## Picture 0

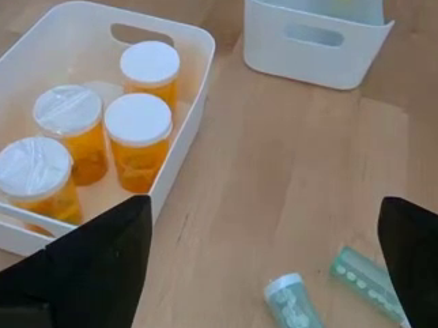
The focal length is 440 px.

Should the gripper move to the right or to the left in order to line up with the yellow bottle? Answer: left
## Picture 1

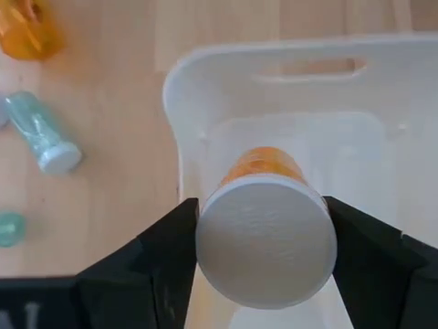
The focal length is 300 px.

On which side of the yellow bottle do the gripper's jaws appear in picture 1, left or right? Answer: right
